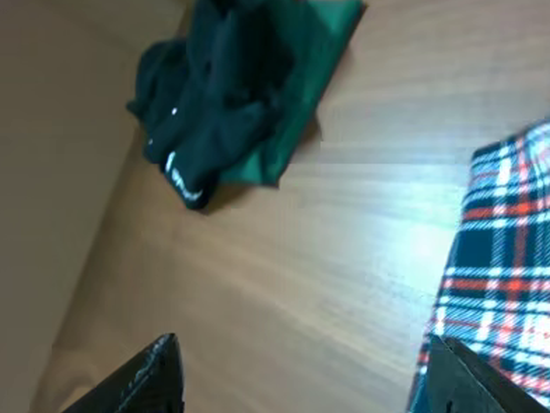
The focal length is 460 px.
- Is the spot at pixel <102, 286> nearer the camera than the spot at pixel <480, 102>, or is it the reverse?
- The spot at pixel <480, 102>
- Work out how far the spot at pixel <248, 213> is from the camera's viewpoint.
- About 17.8 inches
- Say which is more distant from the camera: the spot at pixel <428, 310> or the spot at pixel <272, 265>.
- The spot at pixel <272, 265>
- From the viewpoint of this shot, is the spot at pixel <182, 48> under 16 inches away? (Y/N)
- N
